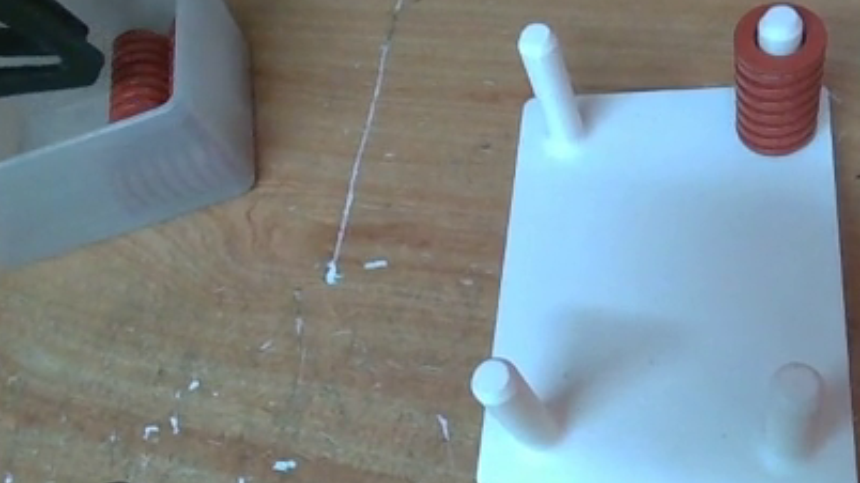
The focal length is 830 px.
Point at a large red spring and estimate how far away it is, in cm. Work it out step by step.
Position in the image: (775, 84)
Endpoints: (734, 80), (822, 80)
Size in pixels = 822 - 734 = 88 px
True size ≈ 2.8 cm
Depth = focal length × true size / size in pixels = 830 × 2.8 / 88 = 26.4 cm
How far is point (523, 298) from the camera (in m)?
0.303
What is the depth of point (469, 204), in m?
0.346
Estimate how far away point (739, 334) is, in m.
0.280
